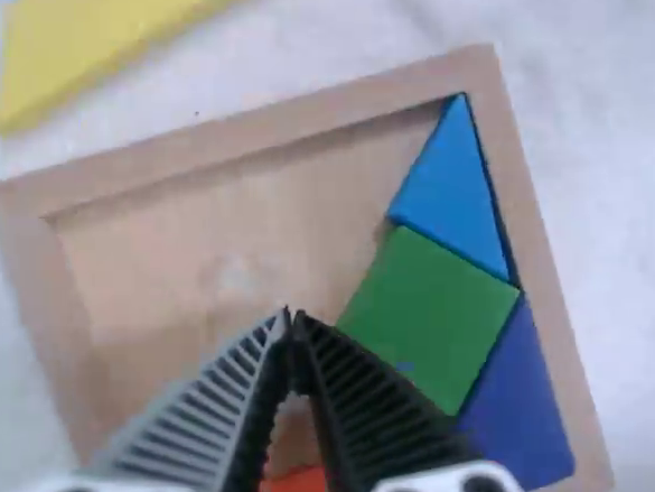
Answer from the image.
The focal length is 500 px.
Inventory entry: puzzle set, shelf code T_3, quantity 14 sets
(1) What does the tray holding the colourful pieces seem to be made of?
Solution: It seems to be made of light-coloured wood.
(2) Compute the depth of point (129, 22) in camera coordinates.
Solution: Point (129, 22) sits 114 mm from the camera.
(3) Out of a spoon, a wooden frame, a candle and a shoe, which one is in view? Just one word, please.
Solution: Frame
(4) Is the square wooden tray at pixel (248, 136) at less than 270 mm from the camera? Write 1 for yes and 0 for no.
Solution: 1
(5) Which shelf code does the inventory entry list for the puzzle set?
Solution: Shelf code T_3
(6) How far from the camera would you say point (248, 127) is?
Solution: The distance from the camera to point (248, 127) is 120 mm.
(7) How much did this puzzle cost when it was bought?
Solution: I can't tell the puzzle's price from a photo.
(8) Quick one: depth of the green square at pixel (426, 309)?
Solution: The depth of the green square at pixel (426, 309) is 123 mm.
